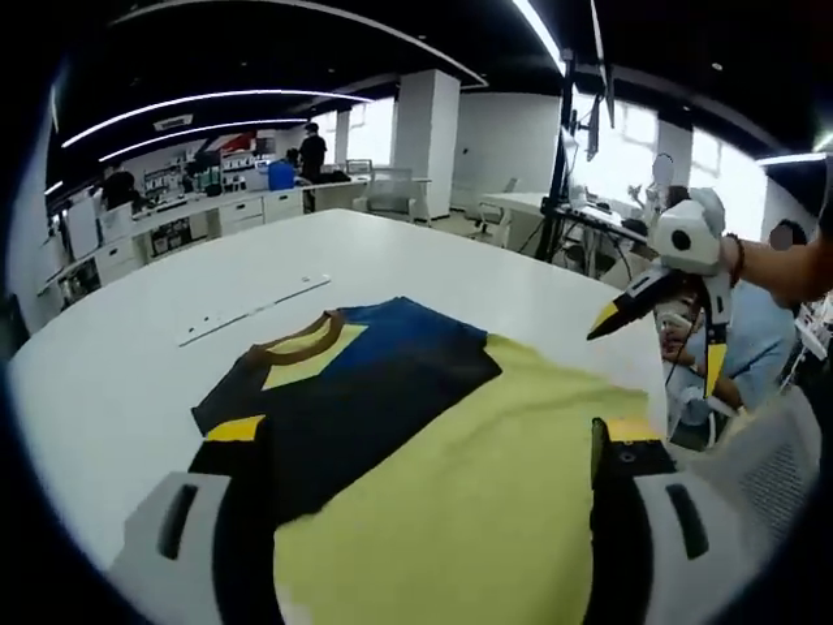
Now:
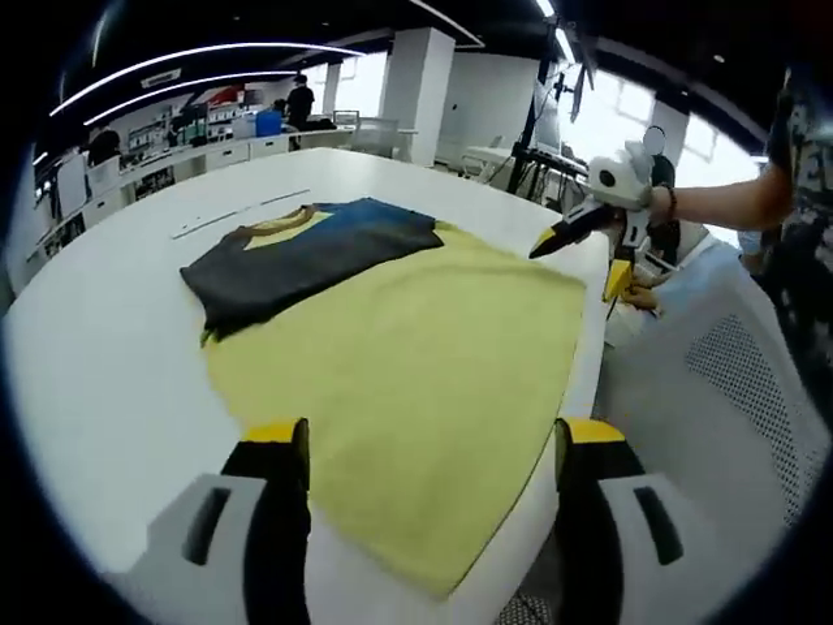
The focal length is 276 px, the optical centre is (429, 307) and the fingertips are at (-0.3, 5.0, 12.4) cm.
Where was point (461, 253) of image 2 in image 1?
[522, 382]
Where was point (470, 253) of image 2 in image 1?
[532, 379]
